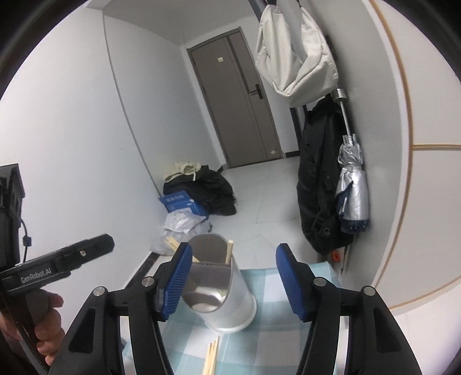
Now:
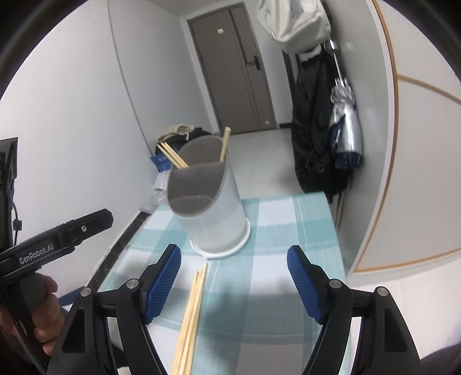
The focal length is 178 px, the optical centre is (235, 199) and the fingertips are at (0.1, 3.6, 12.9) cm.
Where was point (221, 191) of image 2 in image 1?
[230, 287]
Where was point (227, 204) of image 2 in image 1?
[235, 294]
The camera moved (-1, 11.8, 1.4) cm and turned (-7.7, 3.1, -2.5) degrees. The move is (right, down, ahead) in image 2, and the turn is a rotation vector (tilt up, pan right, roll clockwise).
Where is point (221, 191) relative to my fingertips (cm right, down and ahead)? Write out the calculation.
Match in image 1: (230, 287)
Lens distortion: too large to triangulate
Depth ≈ 23.2 cm
Right of the camera = (x - centre x) × depth / focal length = (221 - 235) × 23.2 / 178 = -1.8 cm
Down from the camera = (y - centre y) × depth / focal length = (191 - 199) × 23.2 / 178 = -1.0 cm
From the fingertips = (right, down, depth) - fingertips = (-1.8, -1.0, 23.2) - (0.1, 3.6, 12.9) = (-1.9, -4.6, 10.3) cm
Between the fingers? no
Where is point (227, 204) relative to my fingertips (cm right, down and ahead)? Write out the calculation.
Match in image 1: (235, 294)
Lens distortion: too large to triangulate
Depth ≈ 24.9 cm
Right of the camera = (x - centre x) × depth / focal length = (227 - 235) × 24.9 / 178 = -1.1 cm
Down from the camera = (y - centre y) × depth / focal length = (204 - 199) × 24.9 / 178 = 0.7 cm
From the fingertips = (right, down, depth) - fingertips = (-1.1, 0.7, 24.9) - (0.1, 3.6, 12.9) = (-1.2, -2.9, 12.0) cm
Between the fingers? no
